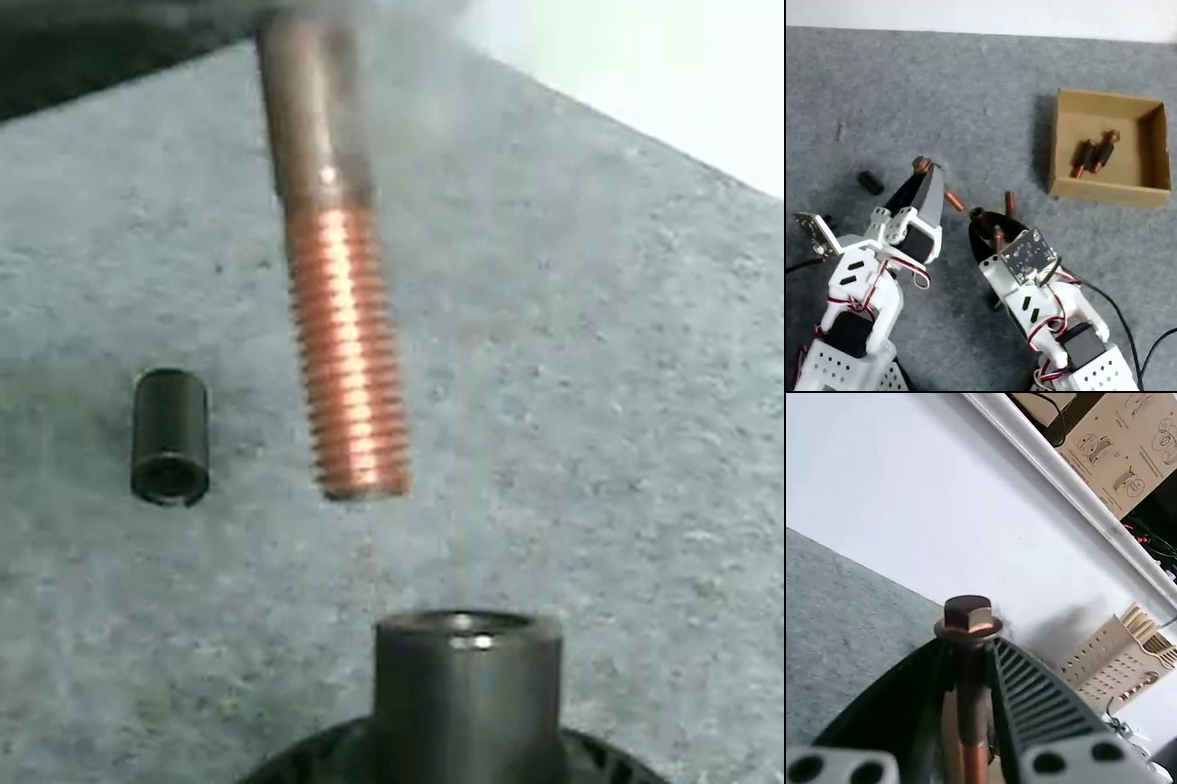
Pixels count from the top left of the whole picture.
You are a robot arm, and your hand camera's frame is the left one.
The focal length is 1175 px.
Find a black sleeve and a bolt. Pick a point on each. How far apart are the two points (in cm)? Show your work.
Black sleeve: at (469, 777), depth ≈ 11.6 cm
Bolt: at (335, 294), depth ≈ 11.2 cm
Difference in the image plane ≈ 4.8 cm
Depth difference = 11.6 - 11.2 = 0.4 cm
Distance = √(difference in the image plane² + depth difference²) = √(4.8² + 0.4²) = 4.8 cm
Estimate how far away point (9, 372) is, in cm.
30.1
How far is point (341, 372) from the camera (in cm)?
11.2
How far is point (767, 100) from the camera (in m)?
0.458
